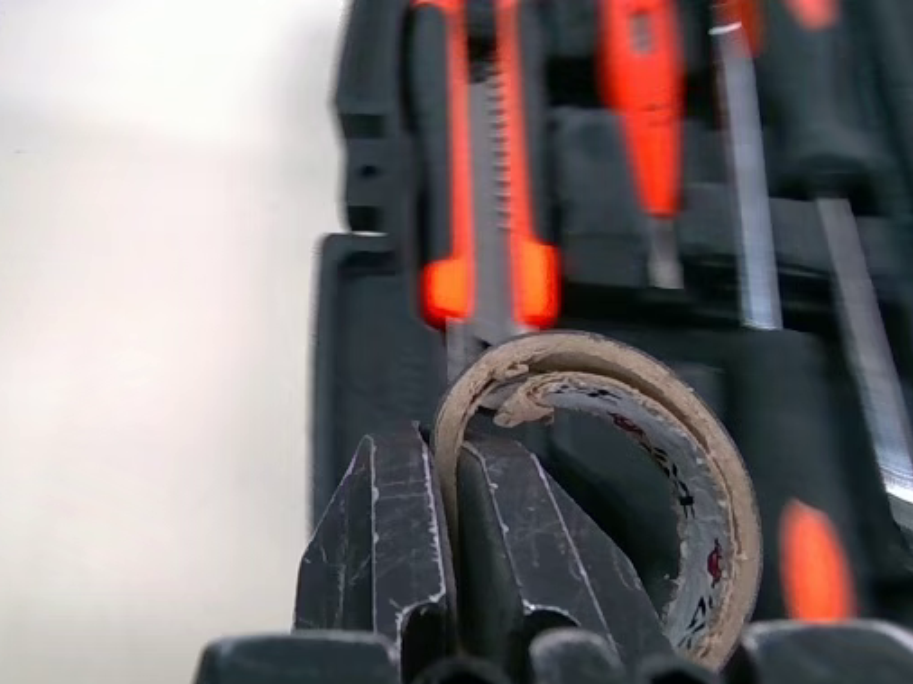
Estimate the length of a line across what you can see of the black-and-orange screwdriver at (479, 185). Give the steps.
True span ~ 3.0 cm
Edge pixels: (423, 189), (546, 181)
Apparent span = sqrt((546 - 423)**2 + (189 - 181)**2) = 123 px
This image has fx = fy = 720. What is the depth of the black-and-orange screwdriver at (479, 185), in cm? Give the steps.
Distance = focal length * true span / apparent span = 720 * 3.0 / 123 = 17.6 cm
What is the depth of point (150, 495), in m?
0.16
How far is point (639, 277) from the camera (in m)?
0.16
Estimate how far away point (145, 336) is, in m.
0.17
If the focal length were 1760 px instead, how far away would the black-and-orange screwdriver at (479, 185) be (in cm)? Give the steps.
Distance = focal length * true span / apparent span = 1760 * 3.0 / 123 = 42.9 cm
